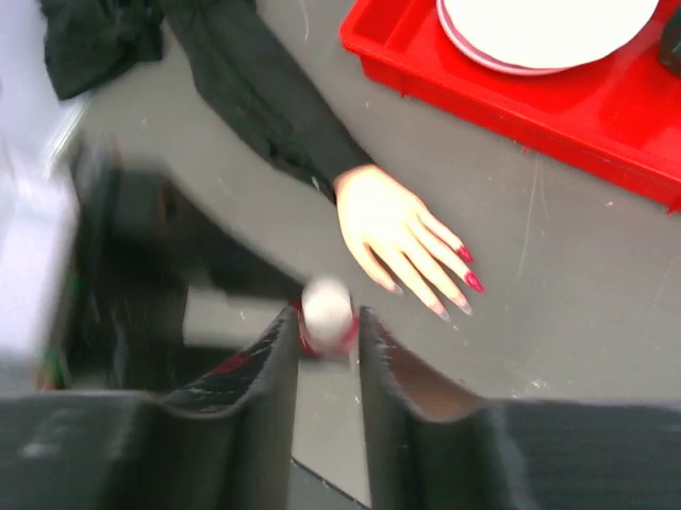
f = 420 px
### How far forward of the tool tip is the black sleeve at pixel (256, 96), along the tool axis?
The remaining forward travel before the fingers are even with the black sleeve at pixel (256, 96) is 36.2 cm.

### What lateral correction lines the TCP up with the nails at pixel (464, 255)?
Laterally, the nails at pixel (464, 255) lies away from the gripper tips by 12.6 cm right.

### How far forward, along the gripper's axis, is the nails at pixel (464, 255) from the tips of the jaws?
The axial distance from the jaws to the nails at pixel (464, 255) is 18.4 cm.

